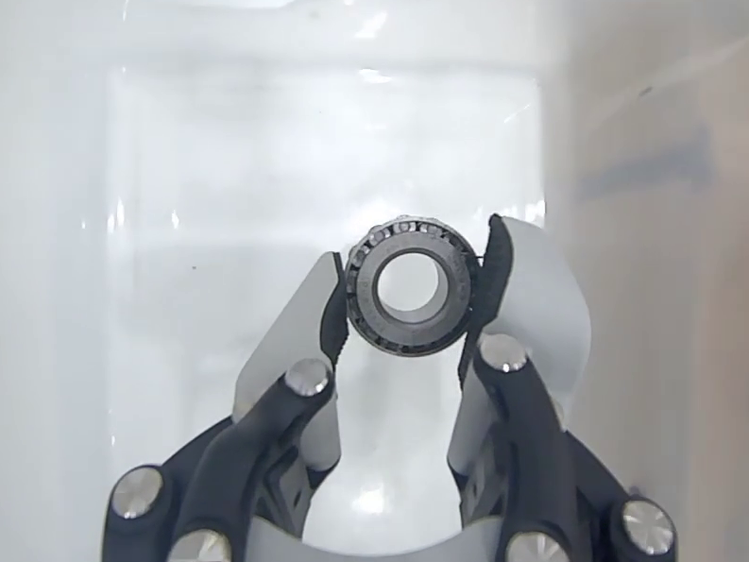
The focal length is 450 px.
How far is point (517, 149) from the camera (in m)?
0.181
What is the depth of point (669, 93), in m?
0.121
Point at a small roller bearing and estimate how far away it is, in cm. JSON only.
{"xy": [377, 323], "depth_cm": 12.1}
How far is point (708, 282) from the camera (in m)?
0.108
